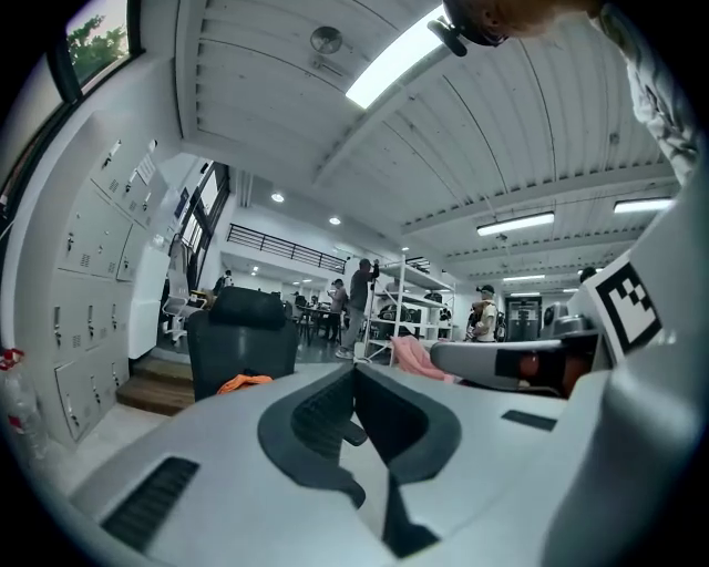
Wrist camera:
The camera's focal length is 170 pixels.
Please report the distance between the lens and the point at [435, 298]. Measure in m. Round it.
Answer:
3.3 metres.
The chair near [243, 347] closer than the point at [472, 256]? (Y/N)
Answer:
Y.
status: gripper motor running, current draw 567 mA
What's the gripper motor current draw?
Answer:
The gripper motor is drawing 567 mA.
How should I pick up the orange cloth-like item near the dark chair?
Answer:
Pinch a raised fold of it and lift slowly so it doesn't snag on the chair.
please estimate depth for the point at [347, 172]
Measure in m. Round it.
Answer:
2.0 metres.
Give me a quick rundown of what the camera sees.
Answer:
It's a wide fisheye view of a big indoor workspace with a white corrugated ceiling and strip lights. Grey lockers line the left side, a dark chair sits just past the gripper, and several people are standing around a white shelving rack further back. Part of a person is visible at the top right, close to the camera.
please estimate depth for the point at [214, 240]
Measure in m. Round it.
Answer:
4.5 metres.
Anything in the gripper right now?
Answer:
No, nothing
